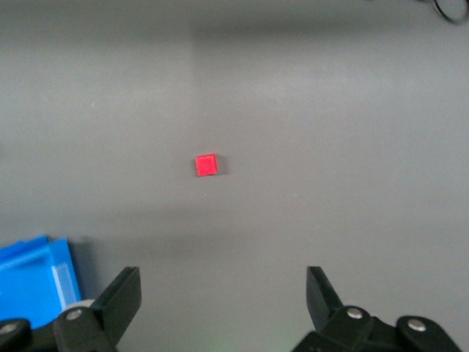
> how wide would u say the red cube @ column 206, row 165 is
0.039 meters
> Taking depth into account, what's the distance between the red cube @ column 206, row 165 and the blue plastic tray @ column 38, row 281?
0.449 meters
